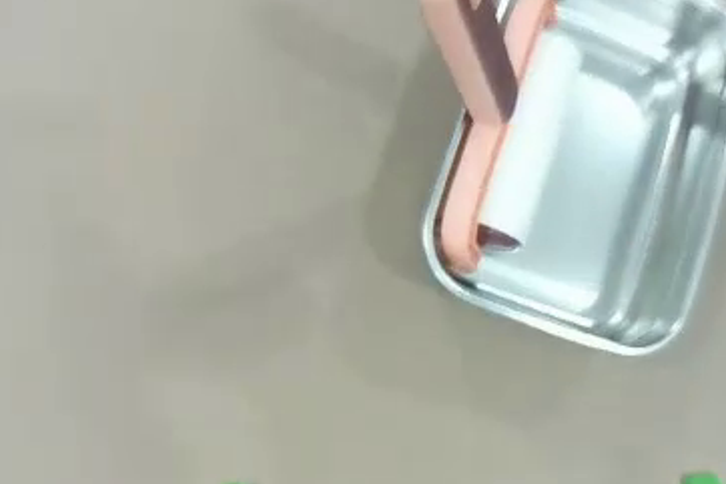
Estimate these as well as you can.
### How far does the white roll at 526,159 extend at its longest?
About 10.5 cm, I think.

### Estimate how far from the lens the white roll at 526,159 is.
Roughly 32.2 cm from the viewpoint.

